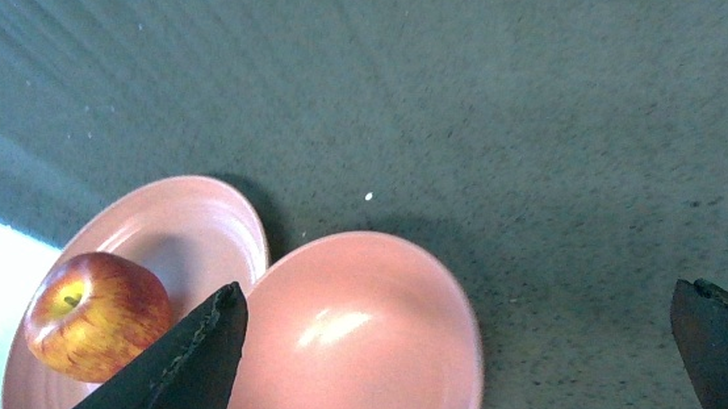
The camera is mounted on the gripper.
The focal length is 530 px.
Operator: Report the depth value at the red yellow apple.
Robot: About 29.2 centimetres from the camera.
